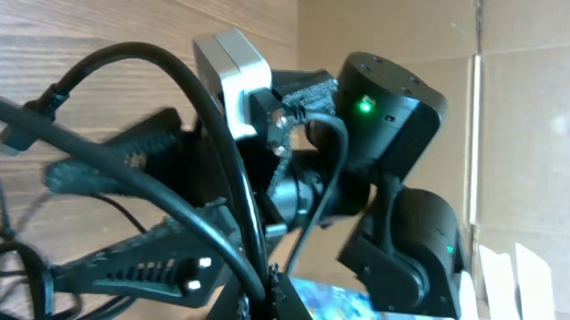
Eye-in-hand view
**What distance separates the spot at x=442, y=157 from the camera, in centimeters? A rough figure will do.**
85cm

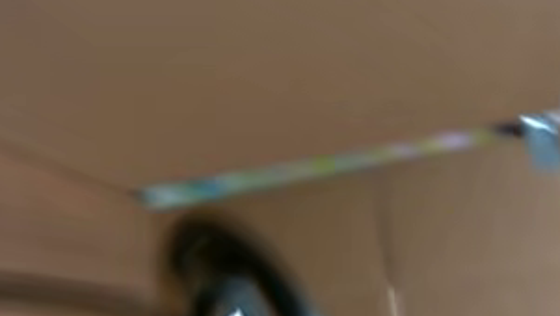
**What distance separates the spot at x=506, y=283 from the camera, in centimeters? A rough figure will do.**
90cm

